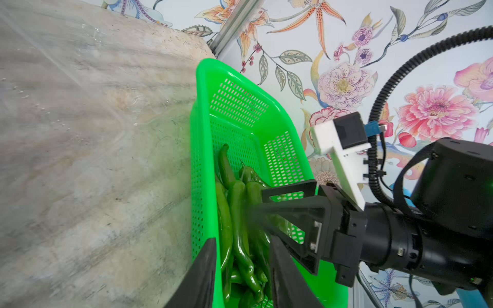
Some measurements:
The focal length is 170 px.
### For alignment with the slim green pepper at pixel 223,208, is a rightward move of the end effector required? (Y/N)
N.

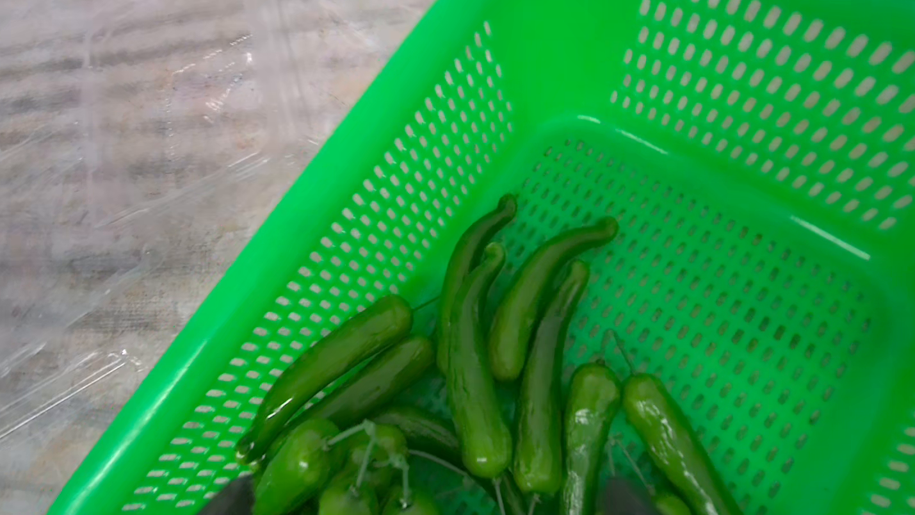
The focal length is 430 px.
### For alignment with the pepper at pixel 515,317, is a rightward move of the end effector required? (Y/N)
Y.

